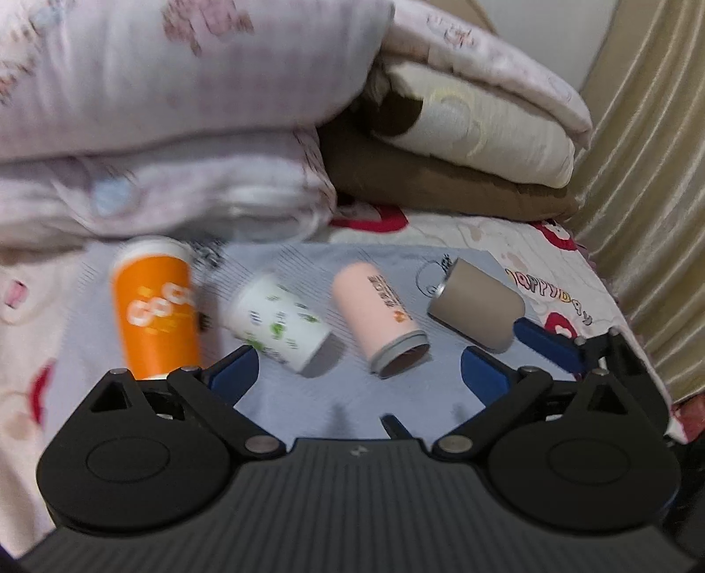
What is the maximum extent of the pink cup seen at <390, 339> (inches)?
I'd say 4.7 inches.
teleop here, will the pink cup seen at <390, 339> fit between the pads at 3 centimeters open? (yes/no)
No
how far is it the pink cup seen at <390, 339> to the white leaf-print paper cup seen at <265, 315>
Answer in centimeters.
10.8 centimeters or so.
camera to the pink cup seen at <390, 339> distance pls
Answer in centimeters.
Roughly 28.0 centimeters.
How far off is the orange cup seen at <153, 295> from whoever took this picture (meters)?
The orange cup seen at <153, 295> sits about 0.221 meters away.
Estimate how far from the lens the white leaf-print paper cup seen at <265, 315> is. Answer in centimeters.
Roughly 25.7 centimeters from the viewpoint.
